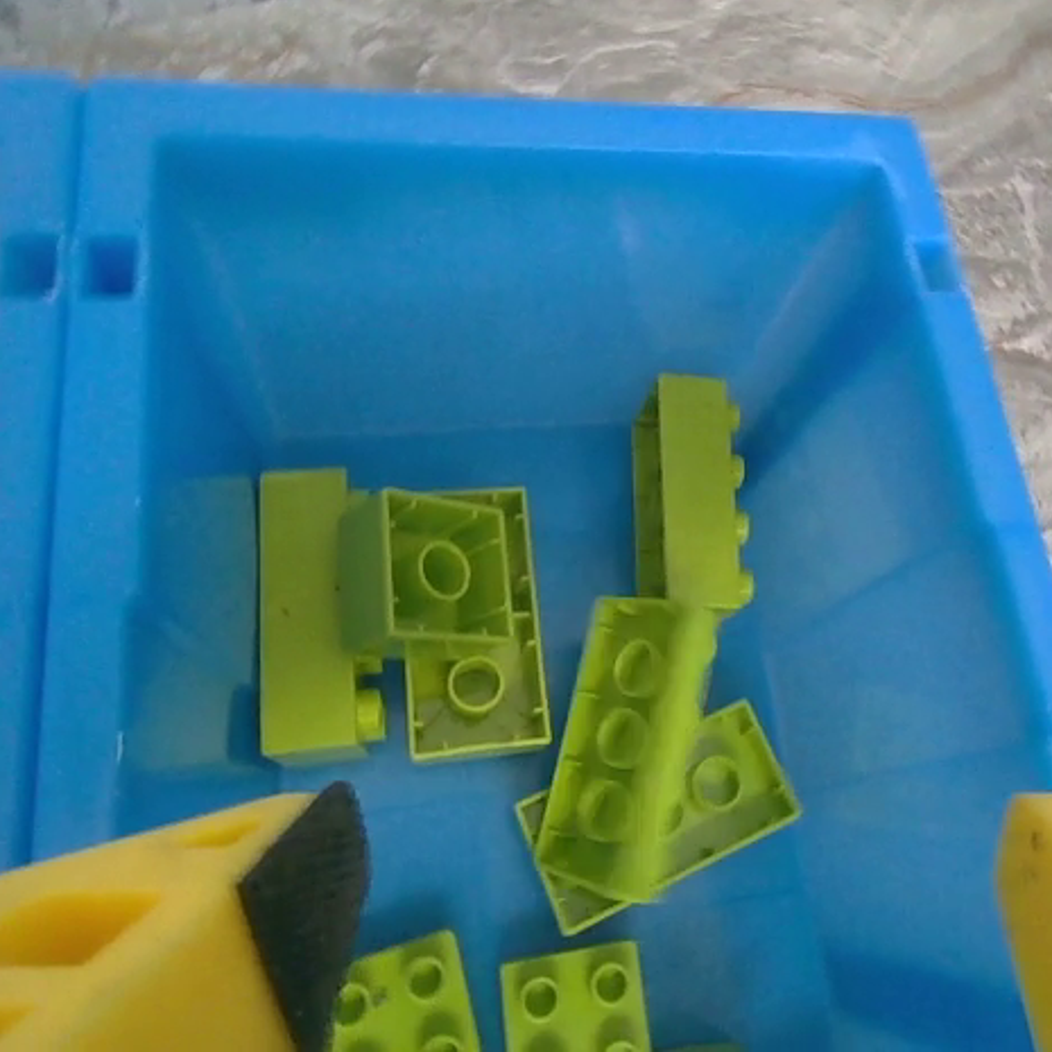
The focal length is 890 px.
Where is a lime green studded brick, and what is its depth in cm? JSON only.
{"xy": [571, 1001], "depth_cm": 19.9}
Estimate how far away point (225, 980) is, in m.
0.068
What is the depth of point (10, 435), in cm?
12.1
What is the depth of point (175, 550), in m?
0.136
